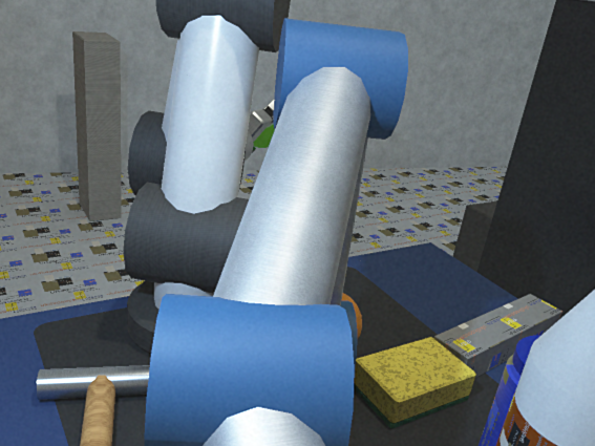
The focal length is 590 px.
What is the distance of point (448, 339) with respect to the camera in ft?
2.097

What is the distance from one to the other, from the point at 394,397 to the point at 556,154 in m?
0.546

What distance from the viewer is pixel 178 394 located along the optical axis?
233mm

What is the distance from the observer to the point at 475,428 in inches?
22.50

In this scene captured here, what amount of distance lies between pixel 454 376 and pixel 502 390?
0.109 meters

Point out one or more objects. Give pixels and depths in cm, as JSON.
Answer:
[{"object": "sponge", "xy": [411, 381], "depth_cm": 56.9}, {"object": "box", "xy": [498, 333], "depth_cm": 66.3}, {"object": "hammer", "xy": [97, 409], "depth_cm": 49.7}]

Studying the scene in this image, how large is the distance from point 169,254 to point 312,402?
1.186ft

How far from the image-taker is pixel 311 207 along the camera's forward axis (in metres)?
0.311

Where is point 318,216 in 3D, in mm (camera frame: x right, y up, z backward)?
(11, 3, -310)

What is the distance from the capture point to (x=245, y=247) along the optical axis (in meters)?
0.296

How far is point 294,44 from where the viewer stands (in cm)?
39.1

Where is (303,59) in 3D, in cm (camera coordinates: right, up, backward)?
(0.4, 10.7, -38.9)

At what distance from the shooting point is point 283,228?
298 millimetres

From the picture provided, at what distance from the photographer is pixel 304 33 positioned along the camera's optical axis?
1.301 feet

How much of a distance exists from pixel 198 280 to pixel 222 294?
1.021 ft
